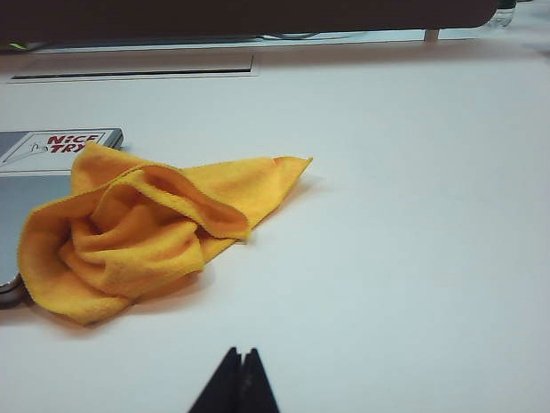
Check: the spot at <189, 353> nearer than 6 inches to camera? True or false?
false

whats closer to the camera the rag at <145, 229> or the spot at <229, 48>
rag at <145, 229>

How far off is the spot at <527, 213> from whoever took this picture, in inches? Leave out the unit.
12.8

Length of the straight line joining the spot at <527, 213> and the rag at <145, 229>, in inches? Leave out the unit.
11.7

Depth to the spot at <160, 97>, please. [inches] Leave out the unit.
21.6

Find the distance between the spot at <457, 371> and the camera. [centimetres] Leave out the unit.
21.9

